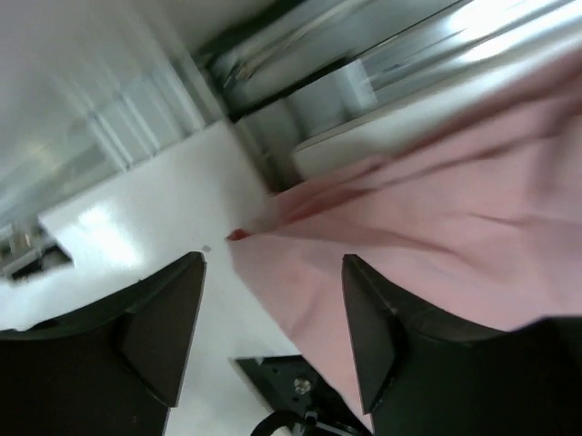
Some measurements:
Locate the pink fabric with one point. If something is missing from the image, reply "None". (436, 191)
